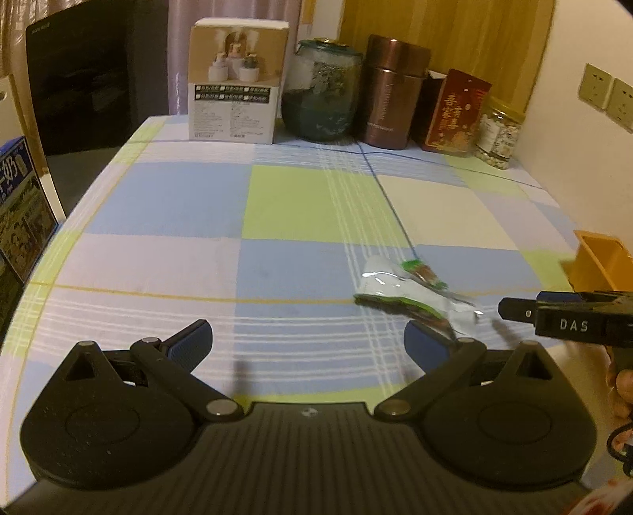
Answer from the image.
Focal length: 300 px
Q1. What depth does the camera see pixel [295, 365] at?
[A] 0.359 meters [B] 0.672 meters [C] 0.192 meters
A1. [C]

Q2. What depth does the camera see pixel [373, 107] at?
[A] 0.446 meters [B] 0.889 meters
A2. [A]

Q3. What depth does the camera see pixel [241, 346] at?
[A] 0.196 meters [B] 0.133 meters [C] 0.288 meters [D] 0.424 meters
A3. [A]

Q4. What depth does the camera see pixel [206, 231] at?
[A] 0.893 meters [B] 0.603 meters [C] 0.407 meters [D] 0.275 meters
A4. [D]

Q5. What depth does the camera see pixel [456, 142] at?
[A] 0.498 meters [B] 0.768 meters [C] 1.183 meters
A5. [A]

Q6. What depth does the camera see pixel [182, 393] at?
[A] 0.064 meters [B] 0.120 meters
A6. [A]

